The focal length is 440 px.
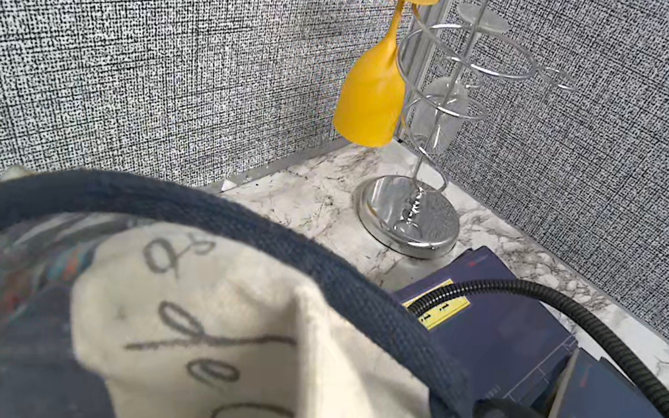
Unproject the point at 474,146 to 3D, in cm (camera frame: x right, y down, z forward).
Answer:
(23.9, -9.9, 77.3)

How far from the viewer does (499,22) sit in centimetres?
56.1

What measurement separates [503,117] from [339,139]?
0.877 feet

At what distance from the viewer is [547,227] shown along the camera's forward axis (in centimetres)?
72.7

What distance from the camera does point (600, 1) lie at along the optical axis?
0.60 metres

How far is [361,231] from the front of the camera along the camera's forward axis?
0.61 m

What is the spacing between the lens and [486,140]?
75.4cm

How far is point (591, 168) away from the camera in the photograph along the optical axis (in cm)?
66.1

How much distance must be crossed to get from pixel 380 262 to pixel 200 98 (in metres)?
0.29

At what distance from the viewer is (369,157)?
755 mm

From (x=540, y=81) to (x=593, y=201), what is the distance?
7.23 inches

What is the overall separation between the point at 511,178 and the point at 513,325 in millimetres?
352

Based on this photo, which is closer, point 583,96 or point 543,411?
point 543,411

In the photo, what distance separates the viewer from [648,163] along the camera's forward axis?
2.011ft

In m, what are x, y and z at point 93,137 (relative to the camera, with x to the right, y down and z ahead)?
(-0.255, -0.070, 0.459)

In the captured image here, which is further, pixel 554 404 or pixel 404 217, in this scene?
pixel 404 217

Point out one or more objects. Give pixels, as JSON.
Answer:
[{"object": "navy handle", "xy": [217, 220]}, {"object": "fabric", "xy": [217, 401]}]

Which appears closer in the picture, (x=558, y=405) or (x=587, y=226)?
(x=558, y=405)
